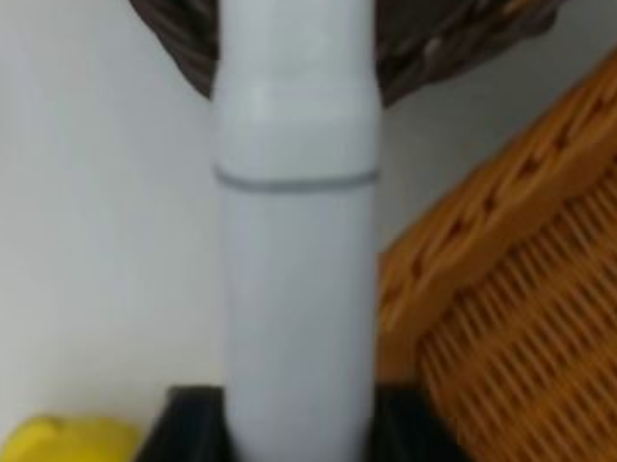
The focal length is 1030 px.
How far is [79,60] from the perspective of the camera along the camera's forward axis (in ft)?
1.052

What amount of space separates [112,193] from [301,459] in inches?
9.20

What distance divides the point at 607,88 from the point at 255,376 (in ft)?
0.627

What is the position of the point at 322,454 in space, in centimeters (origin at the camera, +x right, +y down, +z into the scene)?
(0.1, 2.1, 10.0)

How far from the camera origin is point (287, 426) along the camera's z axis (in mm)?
99

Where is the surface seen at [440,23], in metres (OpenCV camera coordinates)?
(0.030, -0.048, 0.238)

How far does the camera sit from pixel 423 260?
261 mm

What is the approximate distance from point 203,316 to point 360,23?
0.246 m

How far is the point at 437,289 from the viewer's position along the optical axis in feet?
0.904

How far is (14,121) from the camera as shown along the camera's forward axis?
1.038 feet

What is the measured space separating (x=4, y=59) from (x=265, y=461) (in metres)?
0.245

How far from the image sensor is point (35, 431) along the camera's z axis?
296 mm

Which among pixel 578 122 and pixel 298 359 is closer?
pixel 298 359

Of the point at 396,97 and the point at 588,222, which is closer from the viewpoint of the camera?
the point at 396,97

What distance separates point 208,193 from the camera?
33.0 cm

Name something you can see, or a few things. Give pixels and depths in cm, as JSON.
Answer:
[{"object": "white marker", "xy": [298, 102], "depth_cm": 9.0}]

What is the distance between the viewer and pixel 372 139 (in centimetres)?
9.4

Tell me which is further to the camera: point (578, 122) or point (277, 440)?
point (578, 122)
